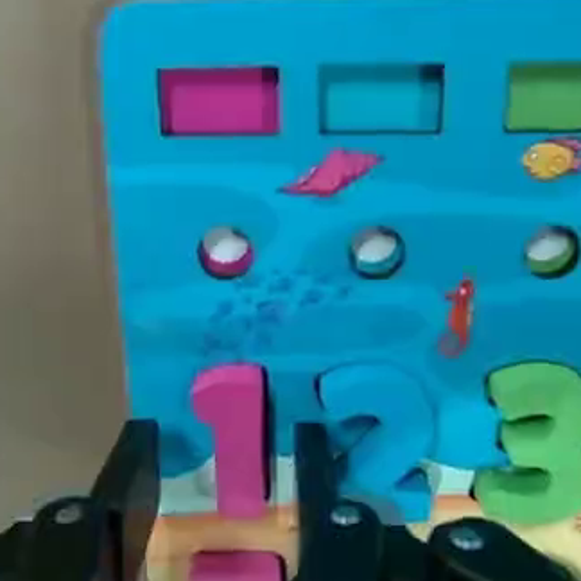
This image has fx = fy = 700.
Q: Is the painted pink fish at pixel (343, 167) left or right of the gripper, and by how much? (Unit: centimetres)
A: right by 2.5 centimeters
Q: To grab the toy board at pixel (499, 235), do I steer left or right?
A: right
